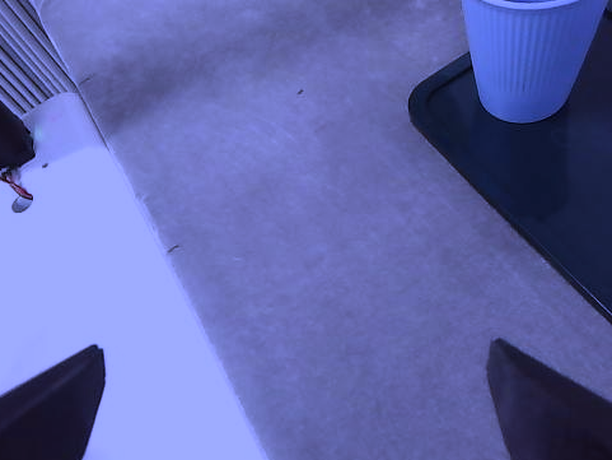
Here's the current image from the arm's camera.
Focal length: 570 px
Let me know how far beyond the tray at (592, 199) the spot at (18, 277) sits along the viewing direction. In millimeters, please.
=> 86
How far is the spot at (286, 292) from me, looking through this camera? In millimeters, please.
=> 365
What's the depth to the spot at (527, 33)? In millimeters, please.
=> 303
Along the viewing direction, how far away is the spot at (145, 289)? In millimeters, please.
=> 393
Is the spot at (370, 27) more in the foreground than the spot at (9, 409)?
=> no
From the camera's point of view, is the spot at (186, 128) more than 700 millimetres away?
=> no
